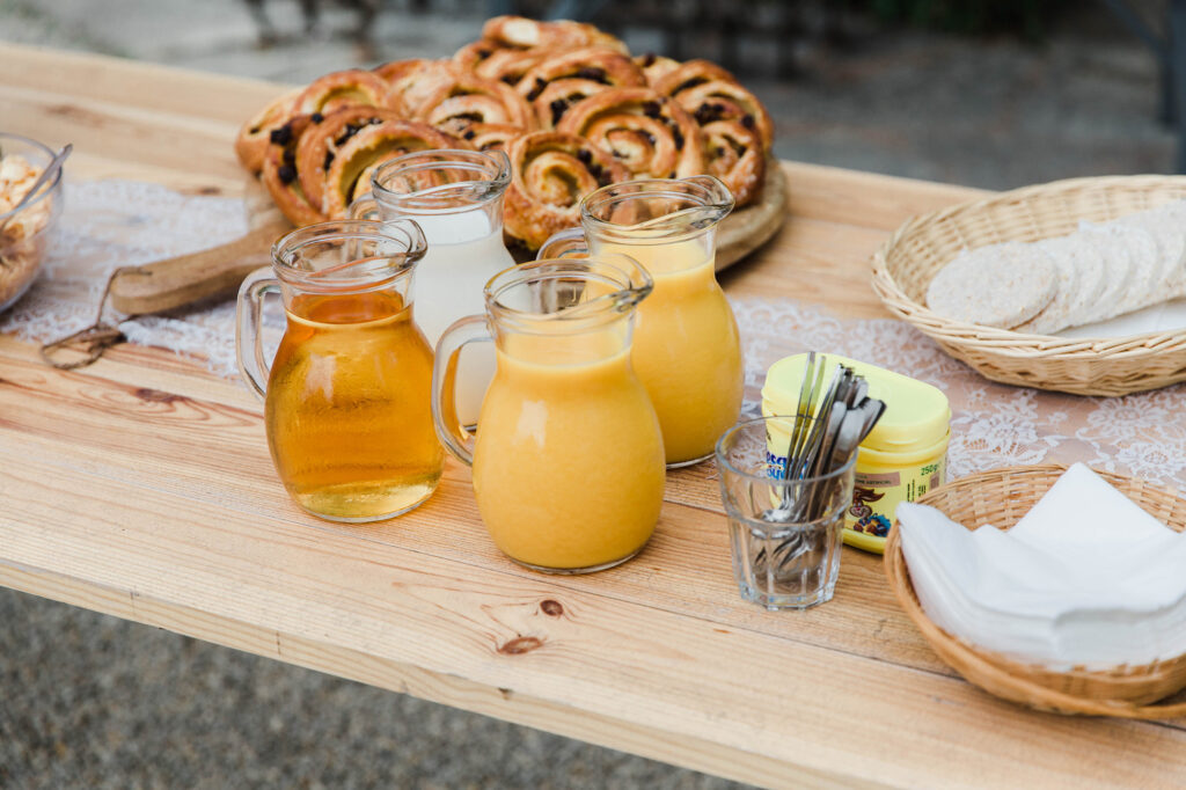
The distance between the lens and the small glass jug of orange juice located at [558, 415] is 878 mm.
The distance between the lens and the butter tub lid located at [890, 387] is 939 mm.
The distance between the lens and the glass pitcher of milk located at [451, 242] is 997 mm.
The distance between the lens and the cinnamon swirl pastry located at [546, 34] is 1441 mm.
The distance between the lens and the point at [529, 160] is 1211 mm.
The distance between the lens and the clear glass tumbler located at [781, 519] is 880 mm.
